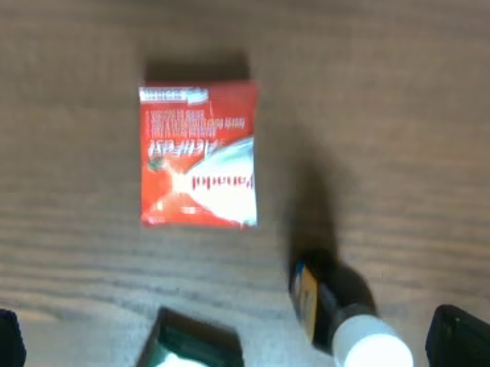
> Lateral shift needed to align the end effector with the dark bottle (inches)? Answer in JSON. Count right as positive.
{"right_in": 2.4}
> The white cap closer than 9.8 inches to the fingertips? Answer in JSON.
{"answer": true}
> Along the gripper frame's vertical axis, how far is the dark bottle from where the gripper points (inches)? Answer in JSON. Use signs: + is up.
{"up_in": -3.0}
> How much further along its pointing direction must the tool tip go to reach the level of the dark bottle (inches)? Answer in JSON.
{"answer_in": 2.9}
